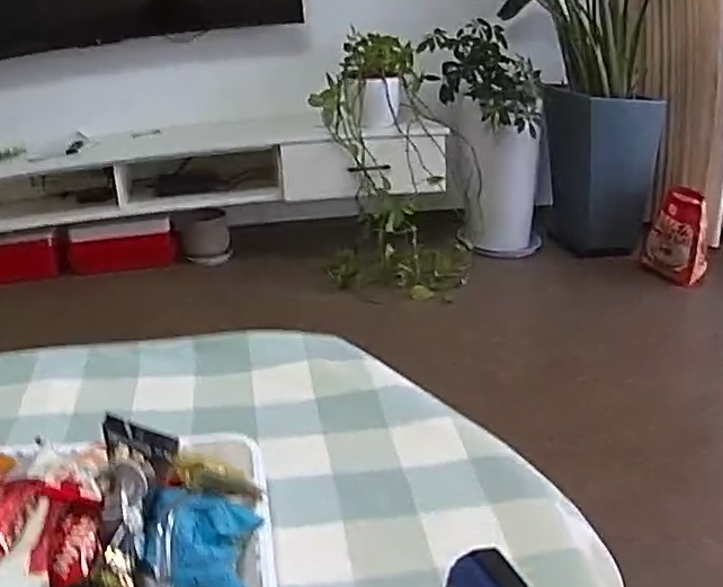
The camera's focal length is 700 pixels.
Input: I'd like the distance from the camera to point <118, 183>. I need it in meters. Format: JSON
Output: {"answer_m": 2.007}
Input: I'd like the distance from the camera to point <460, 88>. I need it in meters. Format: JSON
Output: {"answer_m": 2.190}
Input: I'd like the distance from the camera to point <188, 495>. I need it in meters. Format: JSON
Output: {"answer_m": 0.404}
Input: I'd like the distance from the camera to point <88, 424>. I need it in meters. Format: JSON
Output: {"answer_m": 0.549}
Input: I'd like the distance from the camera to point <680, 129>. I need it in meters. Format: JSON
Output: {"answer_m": 2.358}
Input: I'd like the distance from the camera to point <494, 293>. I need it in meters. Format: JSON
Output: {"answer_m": 2.074}
